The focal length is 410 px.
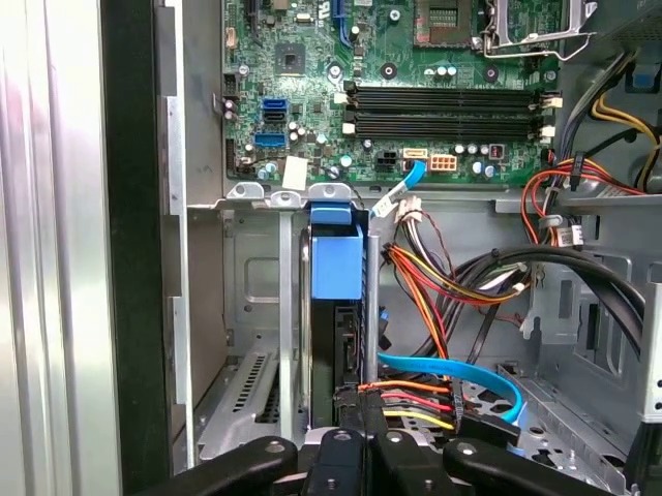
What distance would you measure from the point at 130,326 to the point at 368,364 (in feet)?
0.330

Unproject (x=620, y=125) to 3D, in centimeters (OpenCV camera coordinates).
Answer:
(22.5, -9.9, 31.4)

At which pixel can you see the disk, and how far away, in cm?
(336, 310), 17.8 cm

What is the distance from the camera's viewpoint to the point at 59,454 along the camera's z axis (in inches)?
6.34

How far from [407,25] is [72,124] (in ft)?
0.796

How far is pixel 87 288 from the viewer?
153 mm

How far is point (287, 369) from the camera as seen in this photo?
0.179 meters

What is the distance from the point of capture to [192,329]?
23.5cm

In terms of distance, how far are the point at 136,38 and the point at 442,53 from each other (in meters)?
0.227

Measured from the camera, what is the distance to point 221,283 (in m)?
0.315

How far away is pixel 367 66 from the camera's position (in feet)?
0.982

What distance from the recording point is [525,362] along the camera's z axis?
0.337m

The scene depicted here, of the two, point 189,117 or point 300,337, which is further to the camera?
point 189,117

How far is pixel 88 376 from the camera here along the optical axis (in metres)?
0.157

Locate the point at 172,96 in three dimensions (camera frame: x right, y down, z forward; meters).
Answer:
(-0.060, -0.059, 0.154)

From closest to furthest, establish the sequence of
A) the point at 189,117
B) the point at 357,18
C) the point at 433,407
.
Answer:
the point at 433,407 < the point at 189,117 < the point at 357,18

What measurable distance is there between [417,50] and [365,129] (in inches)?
2.78

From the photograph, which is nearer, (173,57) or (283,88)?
(173,57)
